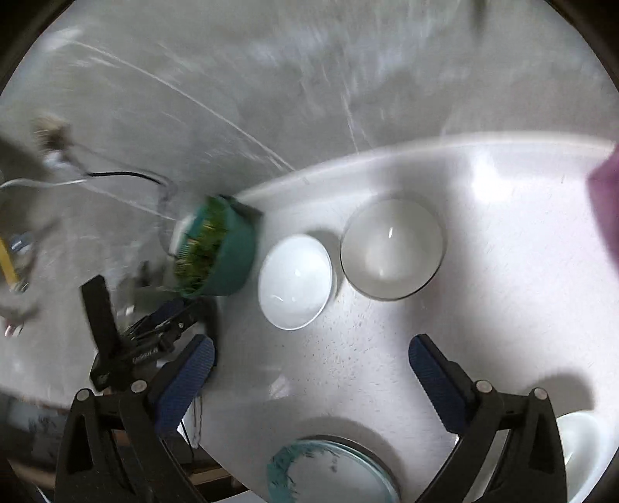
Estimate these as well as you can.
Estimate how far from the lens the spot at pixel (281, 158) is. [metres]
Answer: 0.30 meters
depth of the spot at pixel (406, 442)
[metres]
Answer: 0.20 meters
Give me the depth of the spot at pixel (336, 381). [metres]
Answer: 0.28 meters
